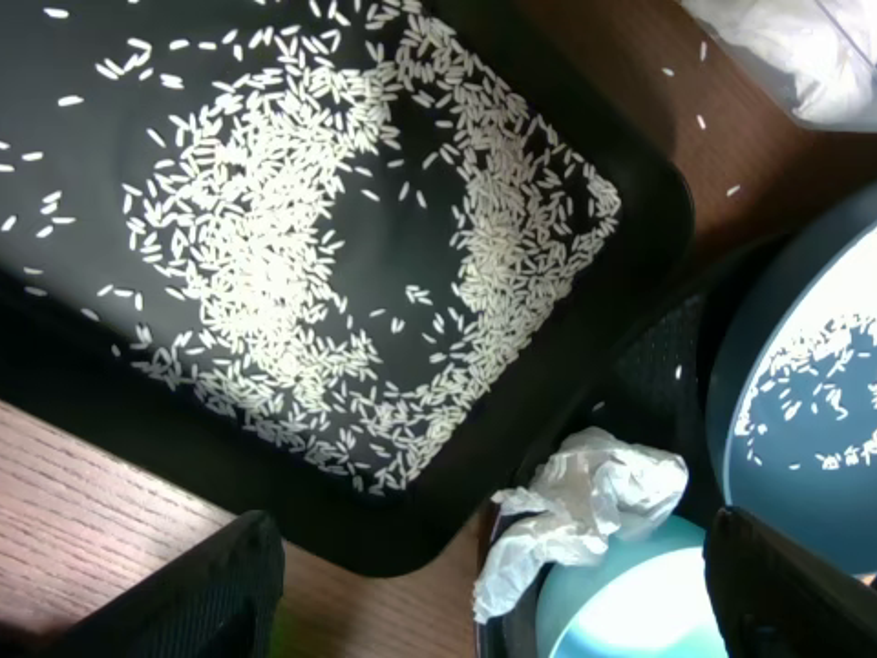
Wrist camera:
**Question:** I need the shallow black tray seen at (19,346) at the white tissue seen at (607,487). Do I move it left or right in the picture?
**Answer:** right

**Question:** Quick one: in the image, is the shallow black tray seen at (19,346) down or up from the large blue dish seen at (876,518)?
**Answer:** up

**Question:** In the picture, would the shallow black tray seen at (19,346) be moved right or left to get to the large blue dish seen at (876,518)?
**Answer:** right

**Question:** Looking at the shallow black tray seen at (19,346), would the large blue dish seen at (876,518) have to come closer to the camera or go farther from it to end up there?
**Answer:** closer

